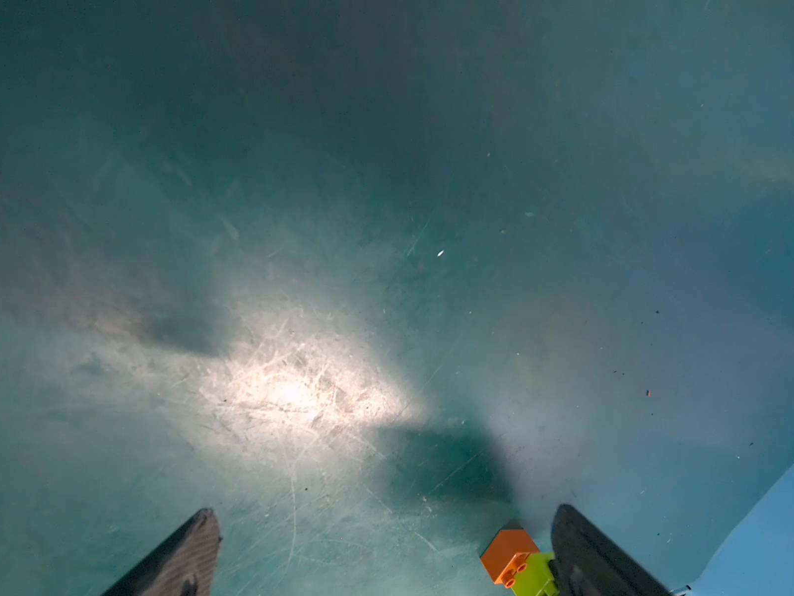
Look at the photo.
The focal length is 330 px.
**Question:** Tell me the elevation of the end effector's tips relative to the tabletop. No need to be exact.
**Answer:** Approx. 6 centimetres.

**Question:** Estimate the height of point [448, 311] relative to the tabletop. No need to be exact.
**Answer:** Approx. 0 centimetres.

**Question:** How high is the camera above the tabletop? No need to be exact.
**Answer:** Approx. 12 centimetres.

